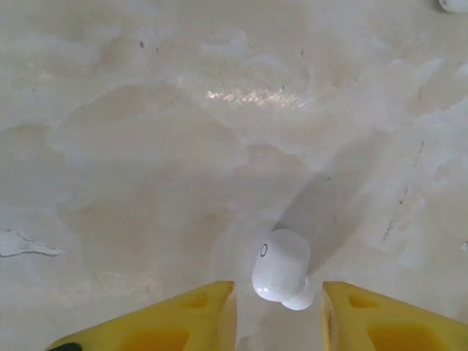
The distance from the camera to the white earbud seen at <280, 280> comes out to 116 millimeters.
